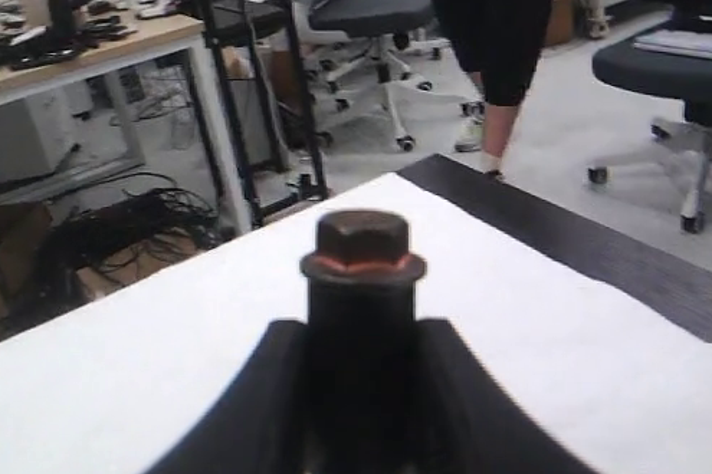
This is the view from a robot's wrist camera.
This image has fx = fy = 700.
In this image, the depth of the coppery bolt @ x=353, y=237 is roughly 10.7 cm.
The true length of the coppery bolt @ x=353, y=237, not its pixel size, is 1.4 cm.
